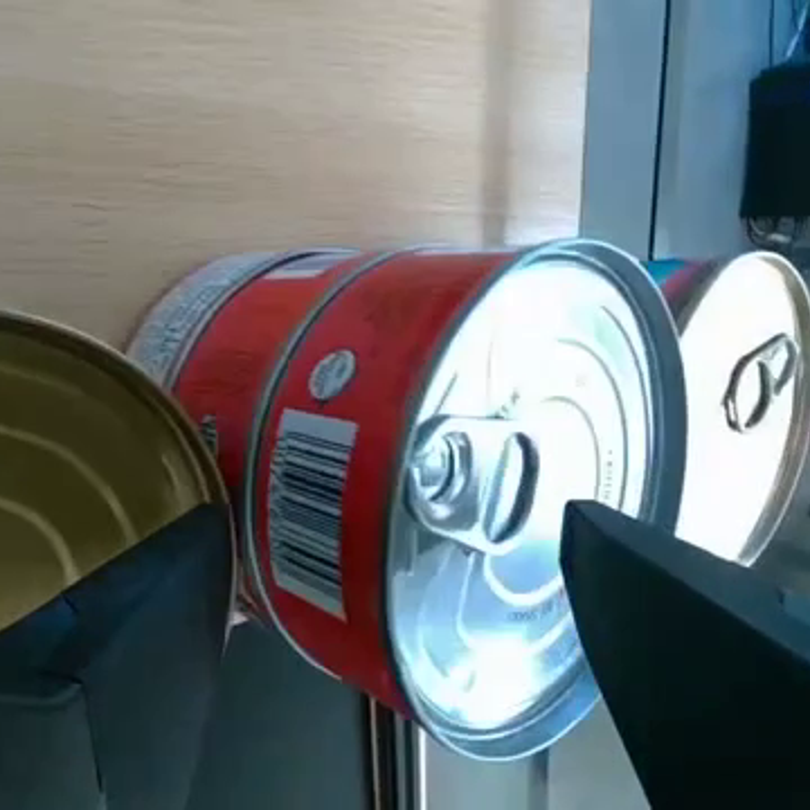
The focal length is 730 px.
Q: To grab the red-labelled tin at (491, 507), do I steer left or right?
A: To bring the tool in line with the red-labelled tin at (491, 507), nudge it right.
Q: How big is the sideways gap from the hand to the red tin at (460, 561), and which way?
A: The lateral move that lines the hand up with the red tin at (460, 561) is 0.8 centimeters to the right.
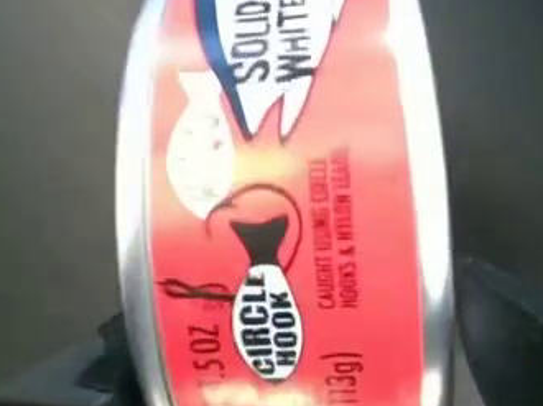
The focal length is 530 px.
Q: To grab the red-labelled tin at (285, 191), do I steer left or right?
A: To bring the tool in line with the red-labelled tin at (285, 191), nudge it left.
